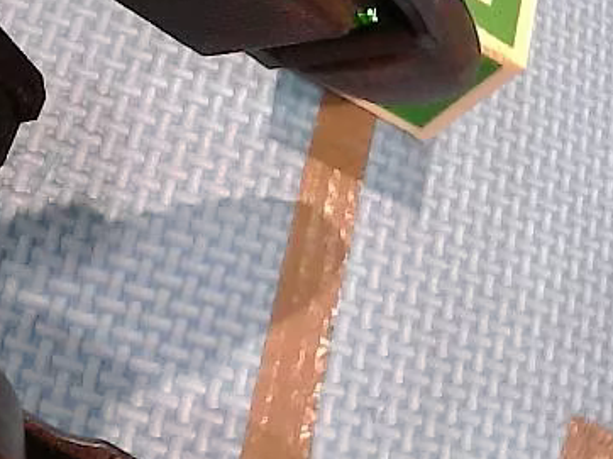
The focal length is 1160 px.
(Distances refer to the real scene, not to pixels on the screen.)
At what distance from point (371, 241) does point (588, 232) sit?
56 millimetres

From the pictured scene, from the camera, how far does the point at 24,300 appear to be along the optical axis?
177 millimetres

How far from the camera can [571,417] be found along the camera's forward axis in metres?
0.222

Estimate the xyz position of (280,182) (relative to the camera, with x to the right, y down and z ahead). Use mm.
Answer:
(-5, -8, 207)

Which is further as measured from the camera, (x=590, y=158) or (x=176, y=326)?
(x=590, y=158)

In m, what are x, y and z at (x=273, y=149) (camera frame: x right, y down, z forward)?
(-0.006, -0.014, 0.209)

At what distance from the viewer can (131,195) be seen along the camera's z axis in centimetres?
19.2

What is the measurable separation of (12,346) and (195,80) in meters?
0.061

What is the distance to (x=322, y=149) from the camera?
214 millimetres

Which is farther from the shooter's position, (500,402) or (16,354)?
(500,402)

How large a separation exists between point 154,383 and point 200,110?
0.166ft

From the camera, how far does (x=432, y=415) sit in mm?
206

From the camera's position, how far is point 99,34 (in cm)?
19.9

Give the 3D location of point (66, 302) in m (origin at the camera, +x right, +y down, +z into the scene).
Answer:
(-0.038, 0.011, 0.181)

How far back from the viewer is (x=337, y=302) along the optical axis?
0.205m

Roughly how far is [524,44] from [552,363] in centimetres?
6.5

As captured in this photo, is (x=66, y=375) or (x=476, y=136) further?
(x=476, y=136)

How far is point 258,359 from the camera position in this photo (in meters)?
0.194

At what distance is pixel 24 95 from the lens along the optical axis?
0.139 meters

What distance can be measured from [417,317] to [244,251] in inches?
1.41

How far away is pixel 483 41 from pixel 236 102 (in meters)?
0.046
